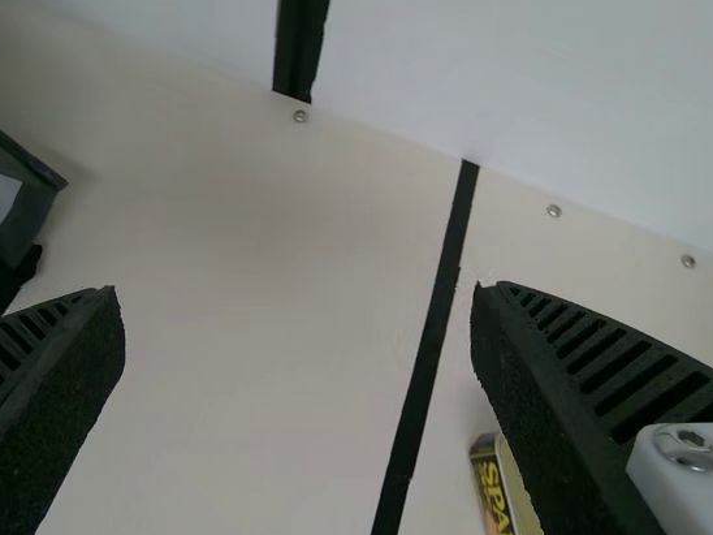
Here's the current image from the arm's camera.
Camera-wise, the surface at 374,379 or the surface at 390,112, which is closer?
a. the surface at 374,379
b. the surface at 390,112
a
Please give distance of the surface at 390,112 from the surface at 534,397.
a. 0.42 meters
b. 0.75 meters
a
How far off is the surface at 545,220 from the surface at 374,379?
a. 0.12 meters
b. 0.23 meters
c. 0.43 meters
b
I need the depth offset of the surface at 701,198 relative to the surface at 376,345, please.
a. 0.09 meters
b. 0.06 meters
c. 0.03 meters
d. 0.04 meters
b
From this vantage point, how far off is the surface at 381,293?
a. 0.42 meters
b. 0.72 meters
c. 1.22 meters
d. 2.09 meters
a
